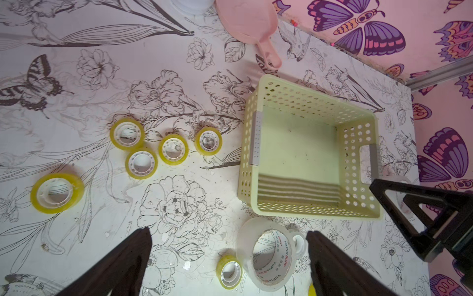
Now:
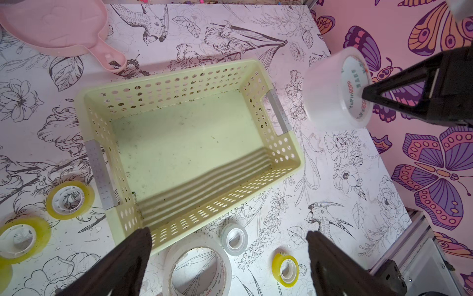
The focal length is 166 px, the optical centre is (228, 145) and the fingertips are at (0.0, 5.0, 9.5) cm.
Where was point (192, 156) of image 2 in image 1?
[287, 159]
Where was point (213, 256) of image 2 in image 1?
[273, 247]
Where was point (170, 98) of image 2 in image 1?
[293, 107]
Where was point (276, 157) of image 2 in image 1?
[349, 199]
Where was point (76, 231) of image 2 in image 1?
[199, 166]
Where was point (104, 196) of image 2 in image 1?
[255, 154]
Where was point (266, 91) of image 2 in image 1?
[371, 143]
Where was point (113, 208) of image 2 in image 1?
[256, 166]
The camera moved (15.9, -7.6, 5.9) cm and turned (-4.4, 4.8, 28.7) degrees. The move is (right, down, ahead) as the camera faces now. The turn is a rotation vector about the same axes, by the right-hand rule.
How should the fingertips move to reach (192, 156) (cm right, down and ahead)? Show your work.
Match in image 1: (287, 159)
Lens distortion: small
Without the rotation = (287, 159) rotated by (4.4, -4.8, -28.7) degrees = (269, 121)
Parallax in x = 269 - 192 = 77 px
Pixels from centre = 269 - 228 = 41 px
Depth = (focal length * move right - pixels from centre * move ahead) / parallax = (166 * 15.9 - 41 * 5.9) / 77 = (2639.4 - 241.9) / 77 = 2397.5 / 77 = 31.1 cm
Right of the camera = (x - centre x) * depth / focal length = (192 - 228) * 31.1 / 166 = -6.7 cm
Down from the camera = (y - centre y) * depth / focal length = (156 - 145) * 31.1 / 166 = 2.1 cm
Offset = (right, down, depth) - fingertips = (-6.7, 2.1, 31.1) - (0.0, 5.0, 9.5) = (-6.7, -2.9, 21.6) cm
Between the fingers? no
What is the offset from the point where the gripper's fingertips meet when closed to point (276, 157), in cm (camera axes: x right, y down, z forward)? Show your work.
Match in image 1: (349, 199)
Lens distortion: small
Without the rotation = (349, 199) rotated by (4.4, -4.8, -28.7) degrees = (336, 126)
Parallax in x = 336 - 276 = 60 px
Pixels from centre = 336 - 228 = 108 px
Depth = (focal length * move right - pixels from centre * move ahead) / parallax = (166 * 15.9 - 108 * 5.9) / 60 = (2639.4 - 637.2) / 60 = 2002.2 / 60 = 33.4 cm
Right of the camera ≈ 9.5 cm
Down from the camera ≈ 2.3 cm
Offset = (right, down, depth) - fingertips = (9.5, 2.3, 33.4) - (0.0, 5.0, 9.5) = (9.5, -2.7, 23.9) cm
Between the fingers? no
